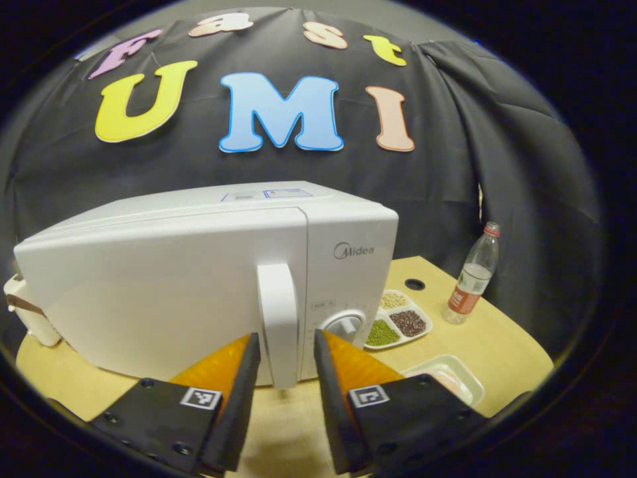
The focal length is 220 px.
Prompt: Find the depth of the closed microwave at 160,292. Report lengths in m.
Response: 0.122 m.

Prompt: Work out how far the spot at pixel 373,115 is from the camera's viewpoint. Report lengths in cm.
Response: 57.5 cm.

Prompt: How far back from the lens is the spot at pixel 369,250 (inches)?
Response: 6.3 in.

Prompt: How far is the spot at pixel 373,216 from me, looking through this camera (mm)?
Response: 151 mm.

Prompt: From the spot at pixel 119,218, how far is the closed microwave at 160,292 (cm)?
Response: 8.8 cm.

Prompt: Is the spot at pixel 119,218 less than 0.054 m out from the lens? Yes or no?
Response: No.

